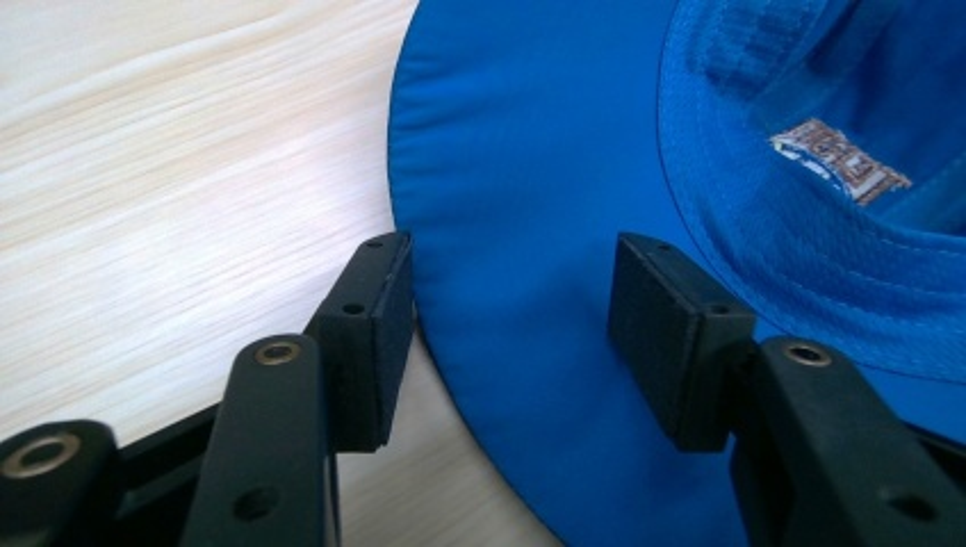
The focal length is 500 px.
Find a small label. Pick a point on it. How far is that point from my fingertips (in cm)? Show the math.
Where the fingertips would meet: at (527, 282), depth ≈ 11.2 cm
Small label: at (846, 160), depth ≈ 12.7 cm
Forward = object depth - fingertip depth = 12.7 - 11.2 = 1.5 cm
Right of the fingertips ≈ 8.4 cm
Down from the fingertips ≈ -3.1 cm
Total distance = √(forward² + right² + down²) = √(1.5² + 8.4² + (-3.1)²) = 9.1 cm
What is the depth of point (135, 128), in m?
0.125
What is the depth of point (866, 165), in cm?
12.6
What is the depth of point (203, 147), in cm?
12.5
